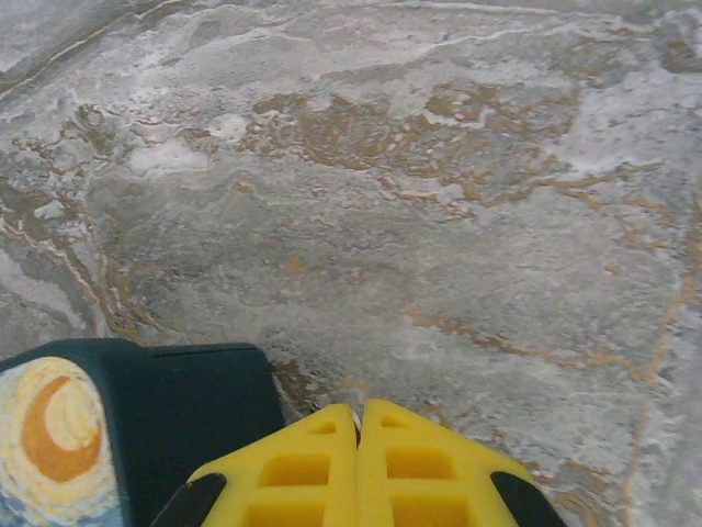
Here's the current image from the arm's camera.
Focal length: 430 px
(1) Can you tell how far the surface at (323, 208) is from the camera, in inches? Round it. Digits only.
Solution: 6
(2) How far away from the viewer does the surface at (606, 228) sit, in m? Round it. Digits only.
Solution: 0.13
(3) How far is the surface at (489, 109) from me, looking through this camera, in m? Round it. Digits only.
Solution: 0.15
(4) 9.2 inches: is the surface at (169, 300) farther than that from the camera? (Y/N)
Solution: N.
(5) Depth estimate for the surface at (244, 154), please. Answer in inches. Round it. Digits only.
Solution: 7
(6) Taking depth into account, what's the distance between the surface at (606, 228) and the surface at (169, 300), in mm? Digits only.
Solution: 158
